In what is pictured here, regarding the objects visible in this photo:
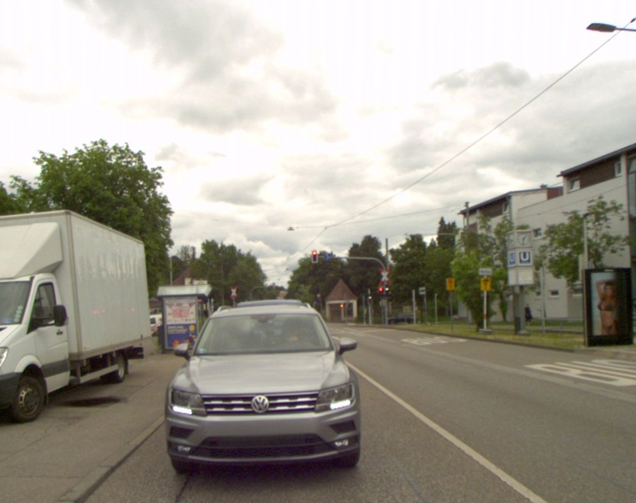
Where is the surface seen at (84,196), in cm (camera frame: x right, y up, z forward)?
(-1905, 435, 4331)

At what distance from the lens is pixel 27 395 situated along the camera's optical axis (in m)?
7.40

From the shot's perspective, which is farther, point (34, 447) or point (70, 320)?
point (70, 320)

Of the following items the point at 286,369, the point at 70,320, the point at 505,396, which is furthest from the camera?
the point at 505,396

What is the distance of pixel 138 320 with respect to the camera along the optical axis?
41.9ft

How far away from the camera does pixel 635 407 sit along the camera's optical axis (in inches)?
356

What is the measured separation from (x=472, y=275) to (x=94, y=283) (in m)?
21.0

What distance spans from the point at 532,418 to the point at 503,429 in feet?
3.23

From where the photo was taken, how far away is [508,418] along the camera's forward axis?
26.5 ft

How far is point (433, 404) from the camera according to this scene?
30.5 ft

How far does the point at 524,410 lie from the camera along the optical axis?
8.70 metres

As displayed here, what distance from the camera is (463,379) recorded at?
500 inches

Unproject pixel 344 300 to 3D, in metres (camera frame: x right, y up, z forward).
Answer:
(3.33, -7.14, 78.29)

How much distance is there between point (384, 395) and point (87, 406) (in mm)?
5619

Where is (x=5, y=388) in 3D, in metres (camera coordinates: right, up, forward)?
(-4.25, -1.83, 6.87)

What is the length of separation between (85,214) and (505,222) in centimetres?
3562

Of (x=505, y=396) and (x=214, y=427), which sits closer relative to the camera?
(x=214, y=427)

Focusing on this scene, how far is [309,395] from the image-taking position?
4.64m

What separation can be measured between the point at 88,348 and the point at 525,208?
44195mm

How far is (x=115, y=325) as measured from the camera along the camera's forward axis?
11.1 meters

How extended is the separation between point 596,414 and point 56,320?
8358 mm

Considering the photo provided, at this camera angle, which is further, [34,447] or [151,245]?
[151,245]

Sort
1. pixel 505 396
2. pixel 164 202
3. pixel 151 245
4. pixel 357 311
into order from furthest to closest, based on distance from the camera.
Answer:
pixel 357 311
pixel 164 202
pixel 151 245
pixel 505 396
